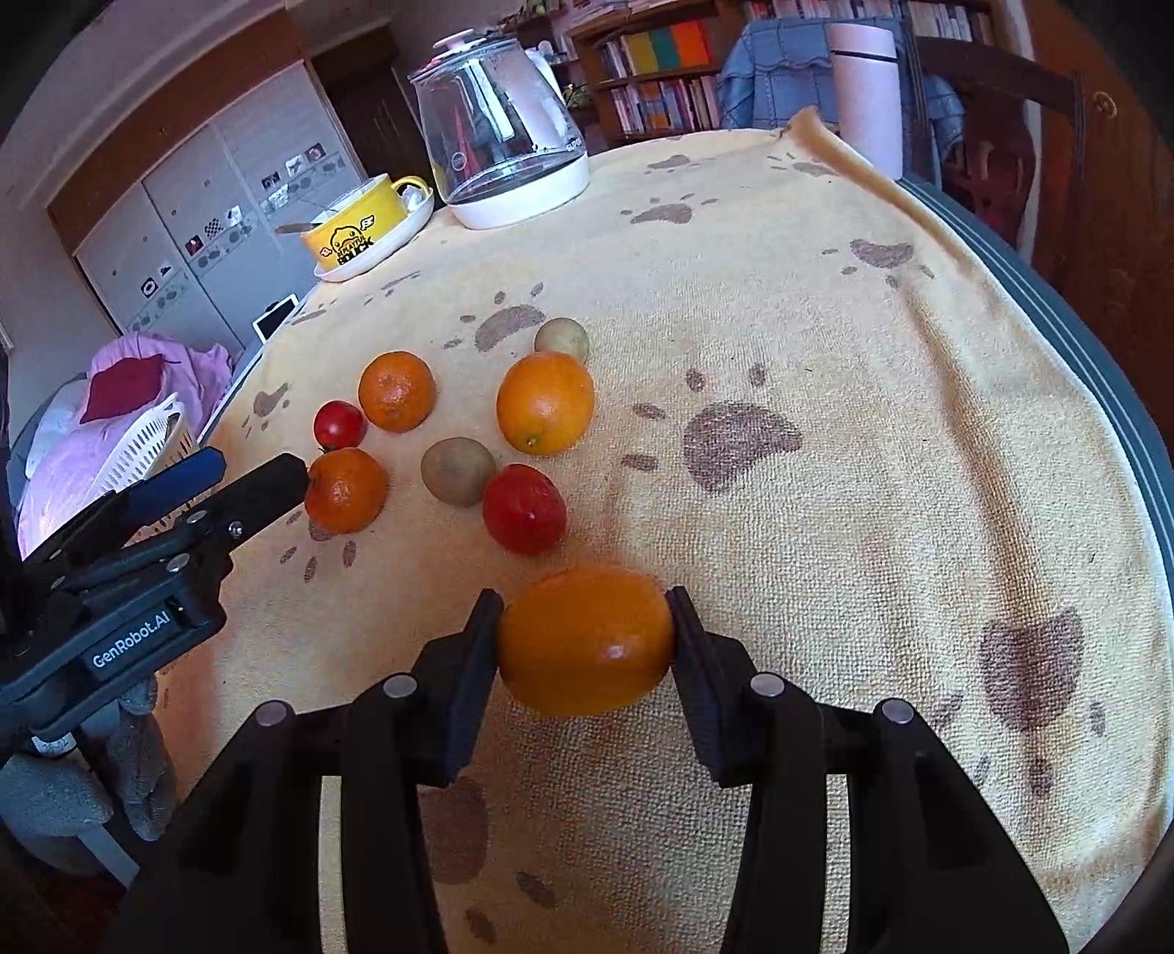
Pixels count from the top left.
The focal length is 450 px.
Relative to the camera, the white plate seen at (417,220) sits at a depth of 43.7 centimetres.
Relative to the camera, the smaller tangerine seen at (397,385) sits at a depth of 20.1 centimetres.
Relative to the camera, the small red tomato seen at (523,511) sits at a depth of 14.1 centimetres.
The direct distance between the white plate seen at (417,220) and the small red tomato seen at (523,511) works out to 46.5 centimetres.
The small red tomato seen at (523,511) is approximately 3.0 centimetres in width.
